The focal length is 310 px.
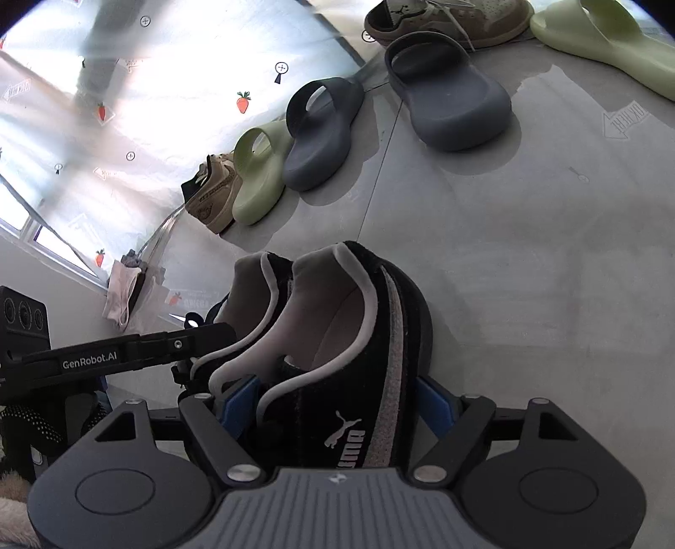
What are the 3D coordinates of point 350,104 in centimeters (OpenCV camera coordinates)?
(1.8, -28.7, 38.4)

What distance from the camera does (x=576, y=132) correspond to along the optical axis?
169 mm

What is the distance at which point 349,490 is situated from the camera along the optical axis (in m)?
0.053

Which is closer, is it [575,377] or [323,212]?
[575,377]

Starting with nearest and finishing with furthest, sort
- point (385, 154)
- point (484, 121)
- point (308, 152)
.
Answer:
point (484, 121)
point (385, 154)
point (308, 152)

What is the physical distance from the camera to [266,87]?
1.667 ft

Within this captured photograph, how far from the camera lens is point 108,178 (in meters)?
0.778

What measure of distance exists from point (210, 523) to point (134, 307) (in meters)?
0.965

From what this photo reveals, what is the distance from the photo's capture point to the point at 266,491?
0.170 feet

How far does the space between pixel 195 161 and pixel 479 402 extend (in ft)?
3.016

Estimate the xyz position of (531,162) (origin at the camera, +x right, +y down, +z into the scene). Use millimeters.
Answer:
(147, -109, 189)

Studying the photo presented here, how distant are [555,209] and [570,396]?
11.9 centimetres

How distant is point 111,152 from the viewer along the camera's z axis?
0.704 metres

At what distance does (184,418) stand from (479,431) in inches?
3.15

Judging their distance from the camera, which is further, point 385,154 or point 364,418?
point 385,154

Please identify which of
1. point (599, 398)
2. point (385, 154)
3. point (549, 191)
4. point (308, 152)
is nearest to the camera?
point (599, 398)

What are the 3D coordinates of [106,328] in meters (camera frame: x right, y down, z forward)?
(-0.746, 0.071, 0.822)

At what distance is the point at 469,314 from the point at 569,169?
0.441 feet

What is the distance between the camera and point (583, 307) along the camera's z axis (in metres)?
0.134

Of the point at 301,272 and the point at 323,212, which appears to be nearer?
the point at 301,272

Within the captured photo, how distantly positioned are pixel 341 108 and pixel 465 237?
290mm

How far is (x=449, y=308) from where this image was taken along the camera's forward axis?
190 mm

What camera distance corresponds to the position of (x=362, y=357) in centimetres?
12.0
